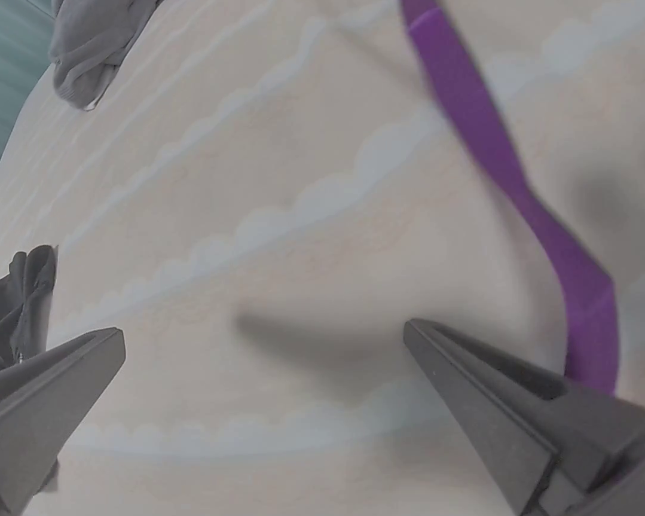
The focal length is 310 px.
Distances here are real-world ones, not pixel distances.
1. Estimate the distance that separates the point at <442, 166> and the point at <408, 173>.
Just about 11mm.
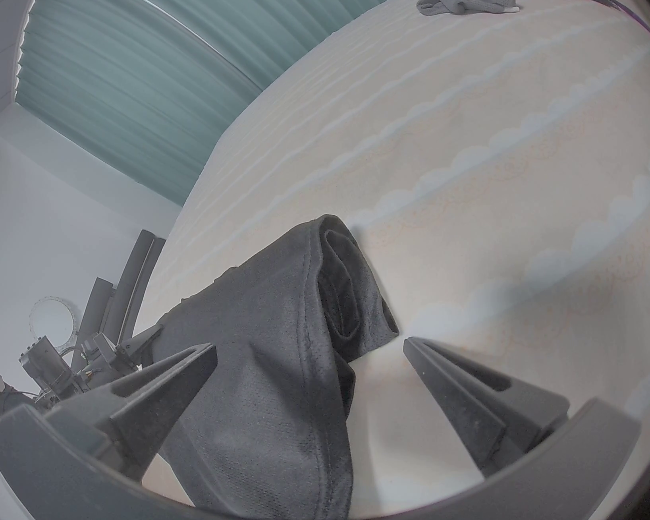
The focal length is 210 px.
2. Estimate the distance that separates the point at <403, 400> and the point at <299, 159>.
Just about 243mm.
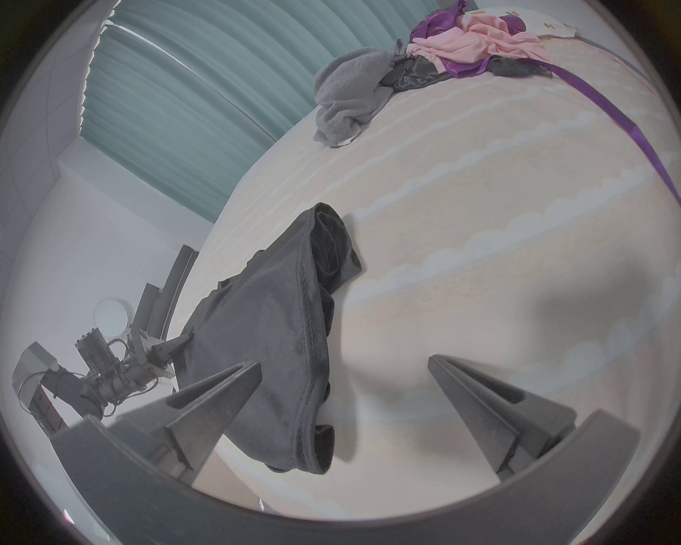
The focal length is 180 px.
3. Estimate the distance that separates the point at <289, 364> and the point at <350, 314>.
Just about 57mm.
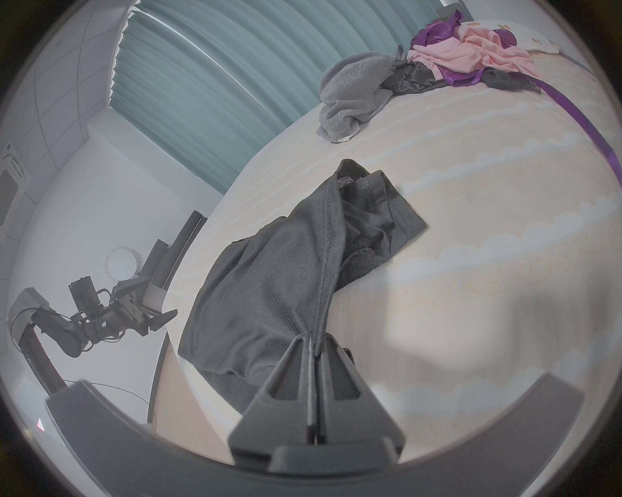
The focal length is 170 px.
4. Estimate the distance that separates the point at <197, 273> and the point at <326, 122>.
Just about 527mm.
